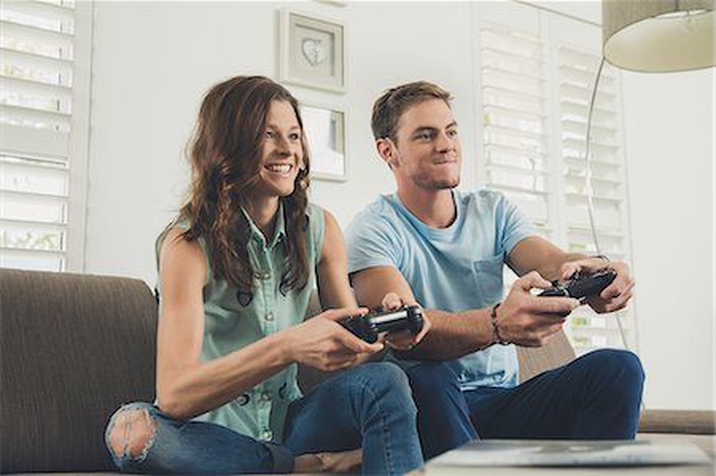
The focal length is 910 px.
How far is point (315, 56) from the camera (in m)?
3.004
